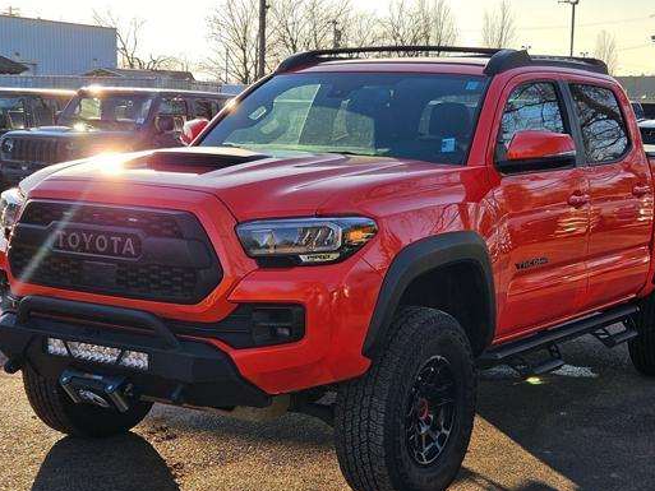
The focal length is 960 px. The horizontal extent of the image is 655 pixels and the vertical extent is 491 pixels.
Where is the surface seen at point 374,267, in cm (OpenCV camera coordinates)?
(19, 9, 380)

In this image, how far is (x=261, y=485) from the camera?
446cm

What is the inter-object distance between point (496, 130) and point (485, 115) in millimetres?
92

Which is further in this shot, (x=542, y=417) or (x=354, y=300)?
(x=542, y=417)

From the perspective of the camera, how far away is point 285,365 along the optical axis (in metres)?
3.64

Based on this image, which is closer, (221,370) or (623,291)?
(221,370)

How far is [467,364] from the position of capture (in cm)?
436

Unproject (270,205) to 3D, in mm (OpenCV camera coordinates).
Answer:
(-223, -154, 3728)

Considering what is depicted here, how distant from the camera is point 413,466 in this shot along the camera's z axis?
13.5ft

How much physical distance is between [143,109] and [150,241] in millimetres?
9631

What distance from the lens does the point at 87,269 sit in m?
3.91

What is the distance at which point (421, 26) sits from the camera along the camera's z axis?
53.2 meters

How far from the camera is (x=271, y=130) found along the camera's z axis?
5267mm

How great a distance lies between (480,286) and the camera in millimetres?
4488

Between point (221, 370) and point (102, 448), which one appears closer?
point (221, 370)

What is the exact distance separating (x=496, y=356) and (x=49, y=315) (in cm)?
213

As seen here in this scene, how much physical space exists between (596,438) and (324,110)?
92.3 inches

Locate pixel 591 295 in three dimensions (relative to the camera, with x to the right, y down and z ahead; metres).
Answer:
(1.54, 0.29, 5.51)

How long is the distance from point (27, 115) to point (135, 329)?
11.9 metres

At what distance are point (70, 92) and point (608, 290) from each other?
457 inches

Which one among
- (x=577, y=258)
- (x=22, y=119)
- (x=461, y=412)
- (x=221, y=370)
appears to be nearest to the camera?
(x=221, y=370)

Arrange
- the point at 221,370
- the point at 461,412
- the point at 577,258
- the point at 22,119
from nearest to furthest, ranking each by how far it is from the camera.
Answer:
the point at 221,370 → the point at 461,412 → the point at 577,258 → the point at 22,119

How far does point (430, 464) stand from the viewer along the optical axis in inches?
168
